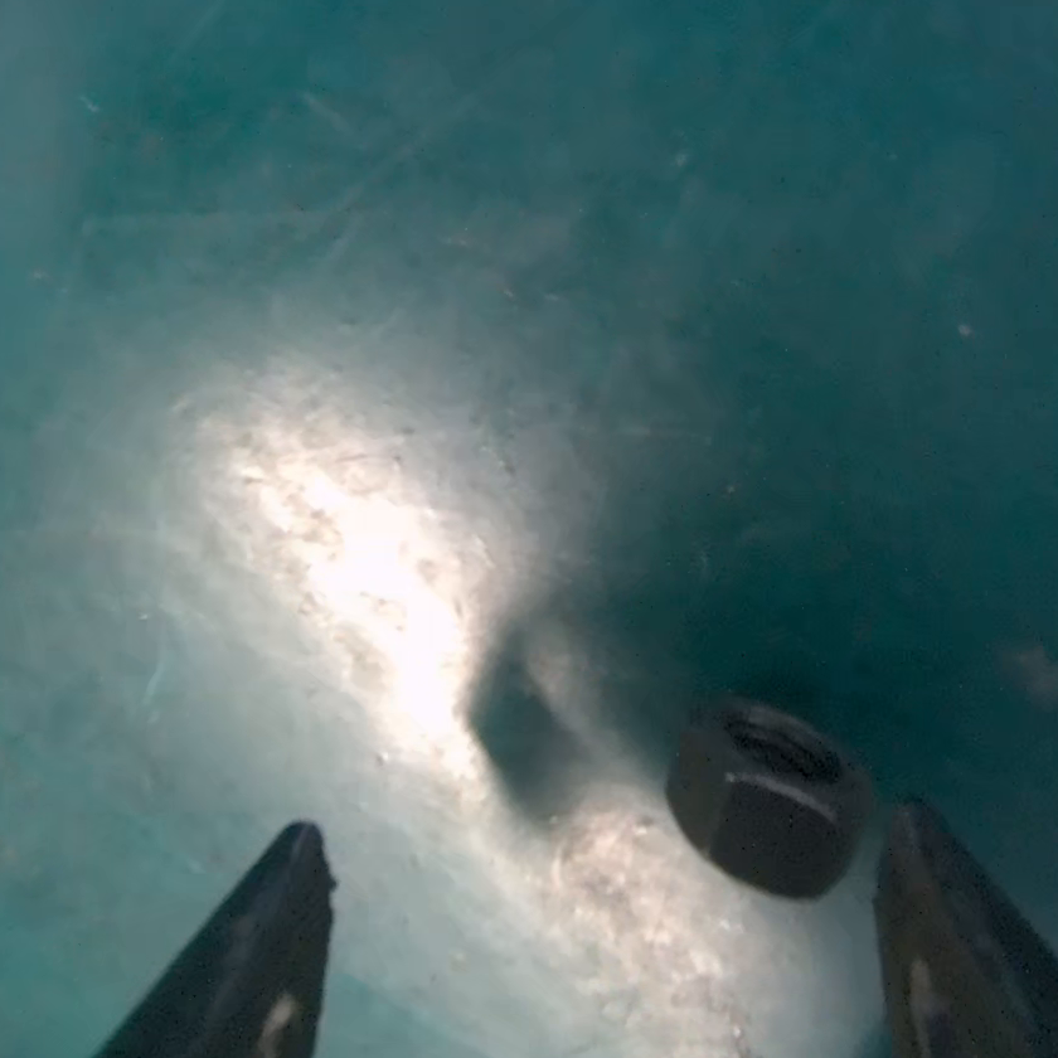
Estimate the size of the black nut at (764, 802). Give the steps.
Actual span ≈ 1.9 cm
Edges: (733, 876), (800, 721)
Span in pixels = √((800 - 733)² + (876 - 721)²) = 169 px
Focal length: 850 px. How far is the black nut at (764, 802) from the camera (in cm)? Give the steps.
Distance from the camera = focal length × actual span / span in pixels = 850 × 1.9 / 169 = 9.6 cm
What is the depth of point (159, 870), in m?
0.131
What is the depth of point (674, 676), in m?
0.114
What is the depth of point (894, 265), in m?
0.107
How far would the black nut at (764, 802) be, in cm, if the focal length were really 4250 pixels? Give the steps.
Distance from the camera = focal length × actual span / span in pixels = 4250 × 1.9 / 169 = 47.8 cm
